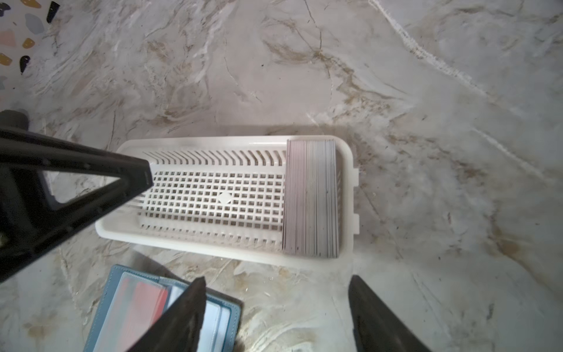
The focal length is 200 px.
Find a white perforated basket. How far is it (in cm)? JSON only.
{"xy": [210, 209], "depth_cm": 23.0}
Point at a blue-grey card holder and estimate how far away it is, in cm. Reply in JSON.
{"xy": [118, 269], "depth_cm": 22.1}
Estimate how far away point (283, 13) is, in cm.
28.4
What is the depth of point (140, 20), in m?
0.374
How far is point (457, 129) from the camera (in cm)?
18.9
